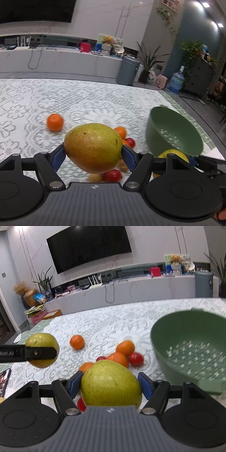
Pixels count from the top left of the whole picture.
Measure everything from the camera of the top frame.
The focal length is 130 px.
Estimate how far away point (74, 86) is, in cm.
52.4
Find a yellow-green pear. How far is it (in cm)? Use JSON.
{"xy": [93, 147], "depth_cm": 11.7}
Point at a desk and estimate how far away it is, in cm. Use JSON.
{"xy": [6, 108], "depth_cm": 33.2}
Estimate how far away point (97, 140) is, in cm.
11.9
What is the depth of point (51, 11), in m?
1.19
